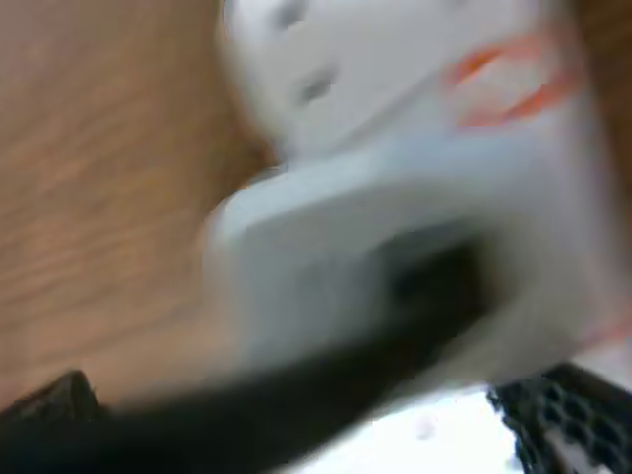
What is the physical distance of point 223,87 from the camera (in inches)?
5.33

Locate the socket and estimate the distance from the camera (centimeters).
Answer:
[344, 79], 10.3 centimeters

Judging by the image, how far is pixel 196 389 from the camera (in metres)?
0.153

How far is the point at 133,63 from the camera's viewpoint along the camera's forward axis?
141 mm

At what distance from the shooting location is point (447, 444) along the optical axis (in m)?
0.112

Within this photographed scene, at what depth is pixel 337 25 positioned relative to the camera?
0.101 m

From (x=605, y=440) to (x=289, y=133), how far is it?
8.6cm

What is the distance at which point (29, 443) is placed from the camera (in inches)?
2.90

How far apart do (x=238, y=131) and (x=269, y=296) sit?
74 mm

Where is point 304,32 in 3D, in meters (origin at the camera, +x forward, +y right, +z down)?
(0.103, -0.003, -0.050)

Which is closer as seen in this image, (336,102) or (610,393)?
(610,393)

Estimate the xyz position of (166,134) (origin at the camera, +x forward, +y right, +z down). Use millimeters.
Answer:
(142, -51, -35)

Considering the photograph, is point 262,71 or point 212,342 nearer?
point 262,71

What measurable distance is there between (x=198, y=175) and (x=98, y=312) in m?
0.068

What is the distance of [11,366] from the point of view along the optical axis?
17.1cm

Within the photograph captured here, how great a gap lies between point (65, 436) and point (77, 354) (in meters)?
0.089

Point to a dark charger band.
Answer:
(395, 328)

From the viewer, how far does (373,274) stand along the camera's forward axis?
7.5 centimetres
